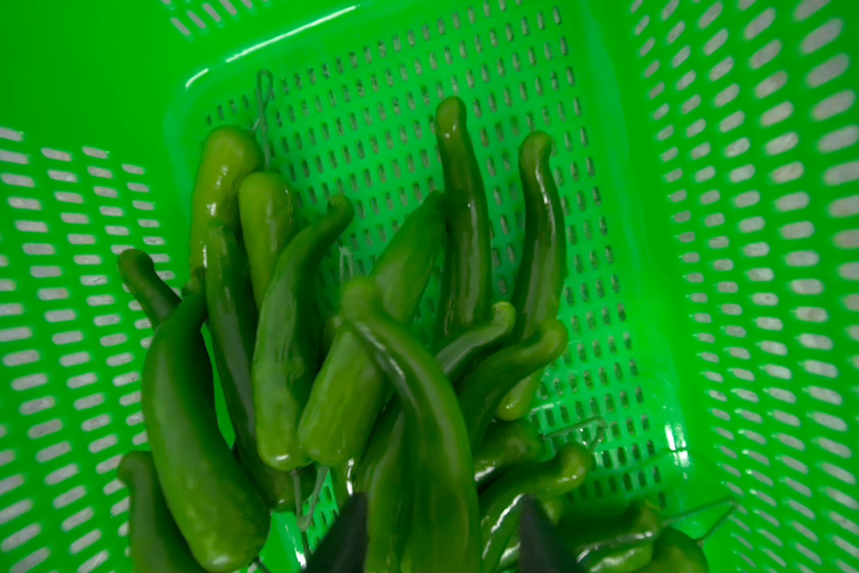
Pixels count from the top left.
| the basket at (785, 268) vertical misalignment, end effector frame (m) | up: 0.054 |
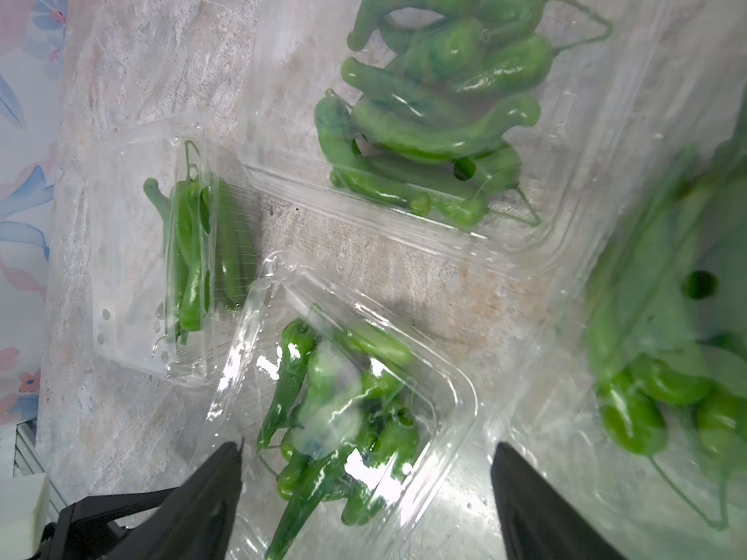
| the small green peppers at (433, 131) vertical misalignment, end effector frame (m) | up: 0.080 |
